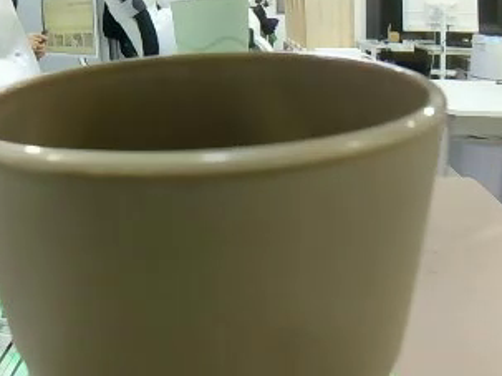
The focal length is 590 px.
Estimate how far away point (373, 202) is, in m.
0.064
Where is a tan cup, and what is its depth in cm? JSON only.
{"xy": [202, 221], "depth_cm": 6.0}
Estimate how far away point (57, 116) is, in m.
0.105
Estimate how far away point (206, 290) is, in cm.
6.4
